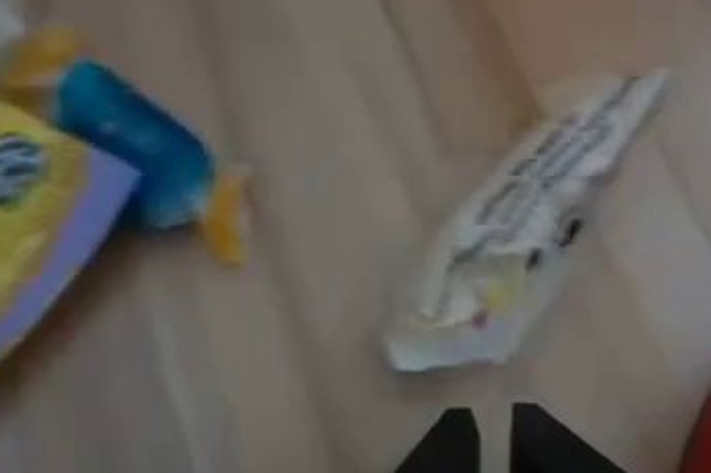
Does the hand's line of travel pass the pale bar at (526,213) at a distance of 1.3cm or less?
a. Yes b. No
b
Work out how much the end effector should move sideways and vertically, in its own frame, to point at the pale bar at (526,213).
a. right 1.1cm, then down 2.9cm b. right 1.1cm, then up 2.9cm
b
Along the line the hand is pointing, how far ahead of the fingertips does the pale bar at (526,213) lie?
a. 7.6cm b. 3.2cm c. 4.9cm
b
